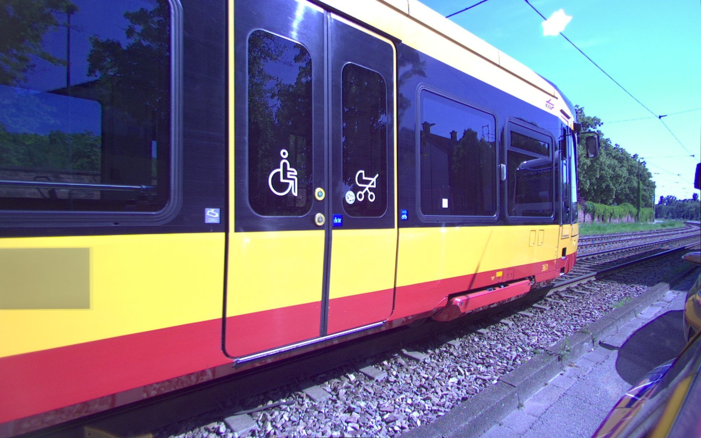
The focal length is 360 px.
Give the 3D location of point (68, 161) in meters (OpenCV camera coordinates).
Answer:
(-1.28, -0.24, 1.68)

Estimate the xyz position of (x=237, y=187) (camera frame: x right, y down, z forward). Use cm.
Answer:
(-67, -16, 223)

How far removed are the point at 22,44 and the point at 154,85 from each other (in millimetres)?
533

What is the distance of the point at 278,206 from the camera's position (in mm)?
2393

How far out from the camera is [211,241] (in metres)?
2.13

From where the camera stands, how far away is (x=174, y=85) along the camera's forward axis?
6.52ft

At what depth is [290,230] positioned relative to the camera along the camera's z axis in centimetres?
246

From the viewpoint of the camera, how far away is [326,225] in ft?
8.69

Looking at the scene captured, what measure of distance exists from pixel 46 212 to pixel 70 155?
287 mm

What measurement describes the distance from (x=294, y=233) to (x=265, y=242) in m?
0.24

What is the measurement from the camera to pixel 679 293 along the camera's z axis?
7.07m

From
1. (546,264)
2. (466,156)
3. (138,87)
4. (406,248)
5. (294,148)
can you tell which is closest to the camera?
(138,87)

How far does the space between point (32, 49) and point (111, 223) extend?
0.82m

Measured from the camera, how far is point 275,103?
97.8 inches

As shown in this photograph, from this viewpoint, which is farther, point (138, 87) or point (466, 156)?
point (466, 156)

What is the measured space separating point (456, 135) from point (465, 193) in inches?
23.1

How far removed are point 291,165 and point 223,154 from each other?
494mm

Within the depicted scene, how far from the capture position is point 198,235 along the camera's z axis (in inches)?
82.3

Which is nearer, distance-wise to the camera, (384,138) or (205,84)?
(205,84)

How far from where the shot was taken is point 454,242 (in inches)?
146

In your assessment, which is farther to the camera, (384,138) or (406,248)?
(384,138)

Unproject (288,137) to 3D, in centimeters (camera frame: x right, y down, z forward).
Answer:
(-38, -50, 243)

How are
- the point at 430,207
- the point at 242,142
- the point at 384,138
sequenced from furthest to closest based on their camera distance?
the point at 384,138
the point at 430,207
the point at 242,142
